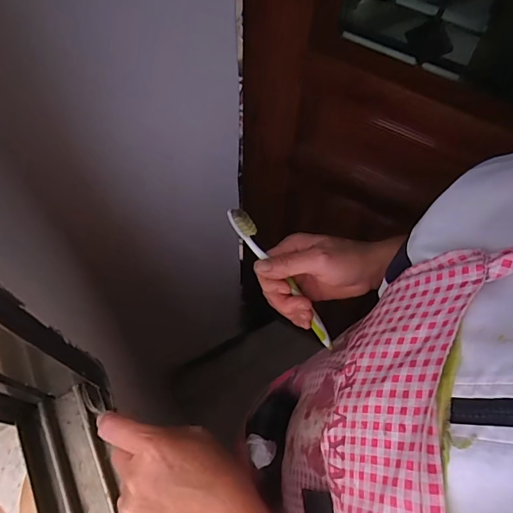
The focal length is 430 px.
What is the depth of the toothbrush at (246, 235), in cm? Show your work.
Opposite edges: (231, 209), (329, 348)
Physical size parallel to the image plane ≈ 16.3 cm
Apparent size = √((329 − 231)² + (348 − 209)²) = 170 px
Depth = focal length × physical size / apparent size = 430 × 16.3 / 170 = 41.2 cm
